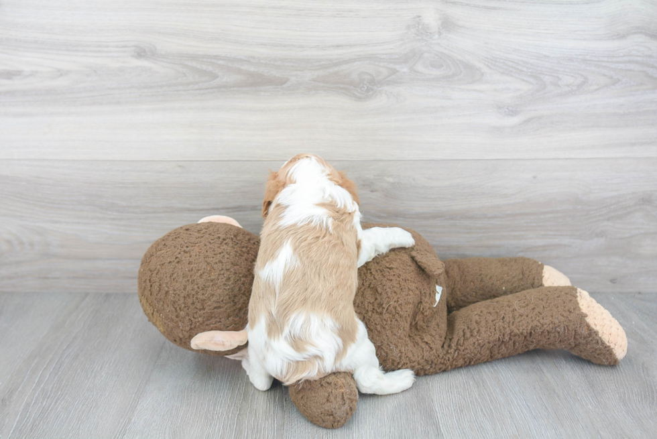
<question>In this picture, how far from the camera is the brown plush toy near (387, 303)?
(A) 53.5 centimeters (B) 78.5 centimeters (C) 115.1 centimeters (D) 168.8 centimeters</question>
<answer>(B)</answer>
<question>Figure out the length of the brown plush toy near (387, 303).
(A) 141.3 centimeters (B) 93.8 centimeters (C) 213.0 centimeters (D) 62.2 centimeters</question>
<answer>(D)</answer>
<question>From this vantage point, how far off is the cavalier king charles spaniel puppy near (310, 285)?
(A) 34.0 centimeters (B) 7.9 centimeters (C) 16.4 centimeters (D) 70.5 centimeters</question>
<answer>(D)</answer>
